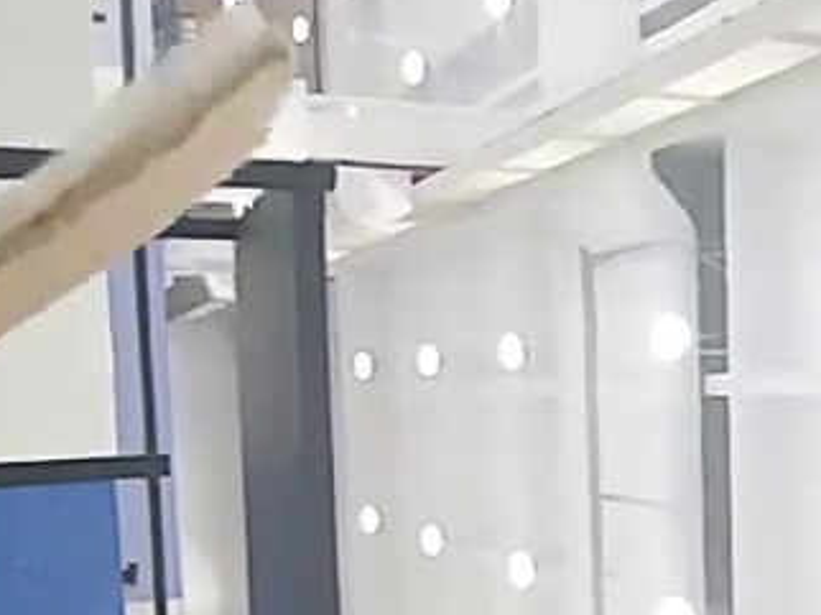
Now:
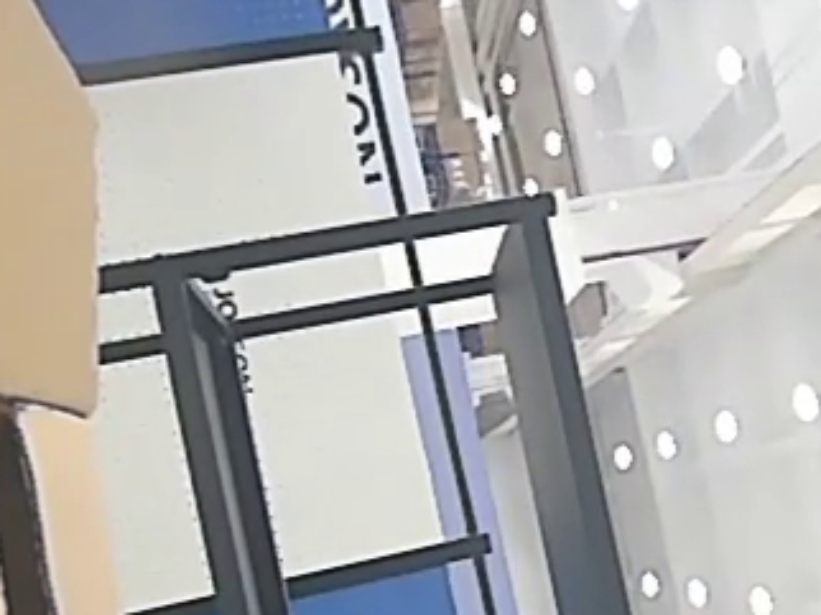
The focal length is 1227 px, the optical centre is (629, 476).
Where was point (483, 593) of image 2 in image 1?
[148, 510]
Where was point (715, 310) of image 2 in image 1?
[437, 239]
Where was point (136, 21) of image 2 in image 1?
out of view
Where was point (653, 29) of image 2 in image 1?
out of view
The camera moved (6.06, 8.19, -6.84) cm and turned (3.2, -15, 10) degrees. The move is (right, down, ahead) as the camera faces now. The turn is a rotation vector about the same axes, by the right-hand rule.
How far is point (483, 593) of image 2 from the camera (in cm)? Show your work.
Same point in image 1: (148, 510)
Lens distortion: small
With the camera's turn undone = (148, 510) rotated by (-3.2, 15, -10) degrees = (506, 626)
Disparity in y = 626 - 593 = 33 px
Pixels from centre = 626 - 476 = 150 px
Depth = (focal length * move down - pixels from centre * move ahead) / disparity = (1227 * 8.19 - 150 * (-6.84)) / 33 = (10049.13 - (-1026)) / 33 = 11075.13 / 33 = 335.6 cm
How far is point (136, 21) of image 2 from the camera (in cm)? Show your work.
Same point in image 1: out of view, so can't triangulate
Estimated depth ≈ 314.4 cm
